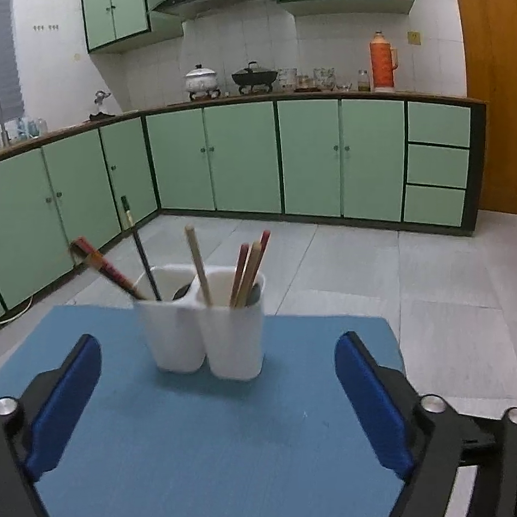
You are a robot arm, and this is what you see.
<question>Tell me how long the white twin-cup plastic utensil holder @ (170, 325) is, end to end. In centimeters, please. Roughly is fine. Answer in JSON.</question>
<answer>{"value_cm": 14}</answer>
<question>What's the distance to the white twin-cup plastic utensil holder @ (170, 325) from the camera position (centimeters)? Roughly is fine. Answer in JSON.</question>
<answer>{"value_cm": 37}</answer>
